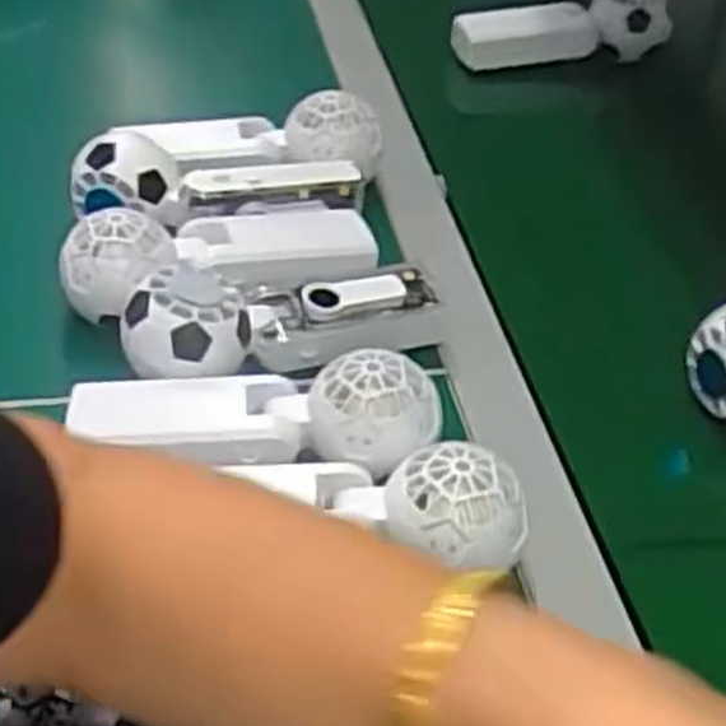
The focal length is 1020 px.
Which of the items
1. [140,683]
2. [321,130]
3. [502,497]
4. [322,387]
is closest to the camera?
[140,683]

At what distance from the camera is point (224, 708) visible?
0.264 meters

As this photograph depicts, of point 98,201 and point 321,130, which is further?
point 321,130

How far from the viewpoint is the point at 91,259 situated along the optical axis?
1.724 ft

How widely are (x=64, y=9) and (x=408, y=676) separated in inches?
36.66

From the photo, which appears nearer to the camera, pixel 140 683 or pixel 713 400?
pixel 140 683

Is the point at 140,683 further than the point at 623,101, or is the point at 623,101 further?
the point at 623,101

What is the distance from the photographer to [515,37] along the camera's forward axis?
847mm

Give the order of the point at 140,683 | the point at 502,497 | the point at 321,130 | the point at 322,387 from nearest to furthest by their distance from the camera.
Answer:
the point at 140,683 < the point at 502,497 < the point at 322,387 < the point at 321,130

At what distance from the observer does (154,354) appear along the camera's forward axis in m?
0.488

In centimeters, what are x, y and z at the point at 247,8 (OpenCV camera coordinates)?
(-10.8, -32.9, 97.1)

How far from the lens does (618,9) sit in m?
0.833

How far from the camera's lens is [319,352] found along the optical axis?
0.525 m

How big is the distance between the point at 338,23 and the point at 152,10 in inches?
7.41

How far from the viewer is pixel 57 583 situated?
27.6 cm

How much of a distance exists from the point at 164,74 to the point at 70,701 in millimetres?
792

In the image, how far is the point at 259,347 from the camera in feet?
1.715

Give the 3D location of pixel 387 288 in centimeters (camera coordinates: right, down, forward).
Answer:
(1.3, -3.9, 55.1)

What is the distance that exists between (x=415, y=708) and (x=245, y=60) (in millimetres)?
852

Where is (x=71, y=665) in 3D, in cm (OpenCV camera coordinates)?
(-8.4, 8.7, 28.3)

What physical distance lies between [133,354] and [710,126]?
63.7 centimetres

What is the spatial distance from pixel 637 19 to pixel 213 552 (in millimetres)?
703

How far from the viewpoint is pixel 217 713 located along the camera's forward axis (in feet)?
0.880
